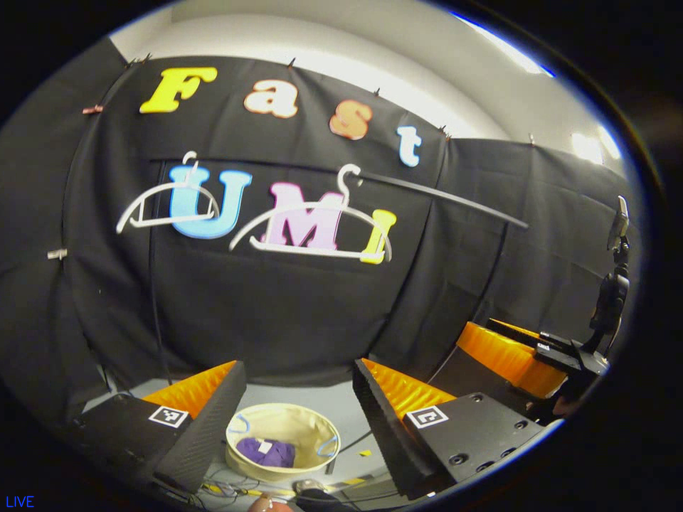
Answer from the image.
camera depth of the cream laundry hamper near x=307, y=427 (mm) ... 598
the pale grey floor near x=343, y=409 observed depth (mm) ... 1088
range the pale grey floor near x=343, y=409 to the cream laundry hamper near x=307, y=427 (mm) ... 619
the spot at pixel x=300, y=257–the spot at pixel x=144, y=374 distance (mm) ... 1194
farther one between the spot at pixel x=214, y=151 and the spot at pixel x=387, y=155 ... spot at pixel x=387, y=155
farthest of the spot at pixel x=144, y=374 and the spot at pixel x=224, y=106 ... spot at pixel x=144, y=374
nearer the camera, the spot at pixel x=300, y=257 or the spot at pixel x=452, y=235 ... spot at pixel x=300, y=257
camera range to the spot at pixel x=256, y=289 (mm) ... 927
